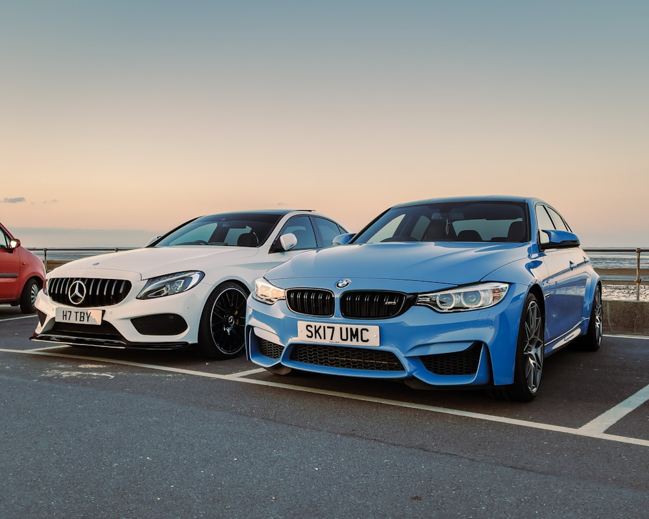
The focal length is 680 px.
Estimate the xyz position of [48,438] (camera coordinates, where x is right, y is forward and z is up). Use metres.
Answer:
(-1.55, 3.84, -1.01)

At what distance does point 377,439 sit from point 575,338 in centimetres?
371

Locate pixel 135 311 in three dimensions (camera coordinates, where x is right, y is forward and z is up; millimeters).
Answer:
(-1695, 6133, -464)

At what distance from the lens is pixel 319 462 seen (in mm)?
3457

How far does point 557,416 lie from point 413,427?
3.38 feet

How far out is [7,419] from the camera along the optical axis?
4.25 meters

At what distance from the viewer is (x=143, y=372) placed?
5859 mm

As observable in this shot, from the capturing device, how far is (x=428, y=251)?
16.9ft

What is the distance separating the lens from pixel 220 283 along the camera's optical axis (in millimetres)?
6613

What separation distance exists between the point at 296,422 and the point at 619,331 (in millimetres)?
6743

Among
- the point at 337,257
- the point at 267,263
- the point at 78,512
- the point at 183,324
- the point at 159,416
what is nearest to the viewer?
the point at 78,512

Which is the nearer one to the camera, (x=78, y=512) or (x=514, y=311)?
(x=78, y=512)

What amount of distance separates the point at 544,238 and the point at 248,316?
8.58 ft

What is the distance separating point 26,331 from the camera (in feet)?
29.1

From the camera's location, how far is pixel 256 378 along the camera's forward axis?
561 cm

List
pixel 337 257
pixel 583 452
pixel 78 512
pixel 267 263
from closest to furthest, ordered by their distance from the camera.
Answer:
pixel 78 512, pixel 583 452, pixel 337 257, pixel 267 263

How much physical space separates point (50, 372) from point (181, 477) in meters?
3.14

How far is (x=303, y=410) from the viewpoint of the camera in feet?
14.8

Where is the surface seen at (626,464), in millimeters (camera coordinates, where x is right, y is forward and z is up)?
(1530, 3455, -1040)

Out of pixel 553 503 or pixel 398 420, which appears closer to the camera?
pixel 553 503

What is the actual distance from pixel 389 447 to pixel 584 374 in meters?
2.99

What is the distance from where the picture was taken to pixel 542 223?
6.17 m

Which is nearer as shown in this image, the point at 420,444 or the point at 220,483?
the point at 220,483
